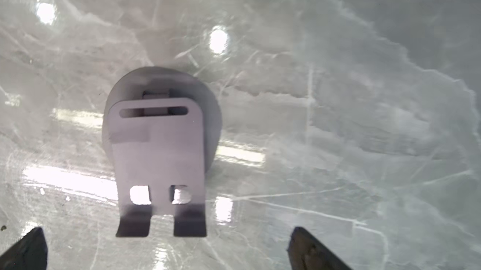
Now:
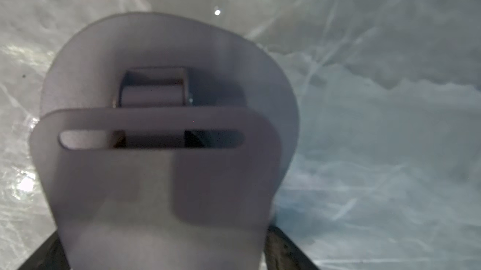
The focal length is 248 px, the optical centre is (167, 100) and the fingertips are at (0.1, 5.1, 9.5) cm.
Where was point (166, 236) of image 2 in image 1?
[161, 161]
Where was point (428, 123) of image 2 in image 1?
[277, 112]
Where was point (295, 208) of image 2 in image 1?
[228, 161]
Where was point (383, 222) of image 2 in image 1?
[273, 168]
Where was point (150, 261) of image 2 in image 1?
[154, 177]
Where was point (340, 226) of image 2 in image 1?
[252, 172]
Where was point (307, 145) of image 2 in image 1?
[226, 125]
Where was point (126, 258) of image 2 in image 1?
[144, 176]
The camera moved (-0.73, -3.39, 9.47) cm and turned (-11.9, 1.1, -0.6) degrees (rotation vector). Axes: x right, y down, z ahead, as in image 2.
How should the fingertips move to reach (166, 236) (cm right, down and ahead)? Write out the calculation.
Same point in image 1: (161, 161)
Lens distortion: small
With the camera's turn undone = (161, 161) rotated by (11.9, -1.1, 0.6) degrees = (156, 108)
Parallax in y = 108 - 236 = -128 px
Pixels from centre = 108 - 100 = 8 px
Depth = (focal length × move down - pixels from centre × move ahead) / parallax = (248 × (-3.39) - 8 × 9.47) / (-128) = (-840.72 - 75.76) / (-128) = -916.48 / (-128) = 7.2 cm
Right of the camera ≈ 0.0 cm
Down from the camera ≈ 3.7 cm
Offset = (right, down, depth) - fingertips = (0.0, 3.7, 7.2) - (0.1, 5.1, 9.5) = (-0.1, -1.4, -2.3) cm
Between the fingers? no
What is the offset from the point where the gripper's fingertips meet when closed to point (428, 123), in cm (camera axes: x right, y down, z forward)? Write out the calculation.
Same point in image 1: (277, 112)
Lens distortion: small
With the camera's turn undone = (277, 112) rotated by (11.9, -1.1, 0.6) degrees = (273, 61)
Parallax in x = 273 - 428 = -155 px
Pixels from centre = 273 - 167 = 106 px
Depth = (focal length × move right - pixels from centre × move ahead) / parallax = (248 × (-0.73) - 106 × 9.47) / (-155) = (-181.04 - 1003.82) / (-155) = -1184.86 / (-155) = 7.6 cm
Right of the camera = (x - centre x) × depth / focal length = (428 - 167) × 7.6 / 248 = 8.0 cm
Down from the camera = (y - centre y) × depth / focal length = (123 - 100) × 7.6 / 248 = 0.7 cm
Offset = (right, down, depth) - fingertips = (8.0, 0.7, 7.6) - (0.1, 5.1, 9.5) = (7.9, -4.4, -1.9) cm
Between the fingers? no
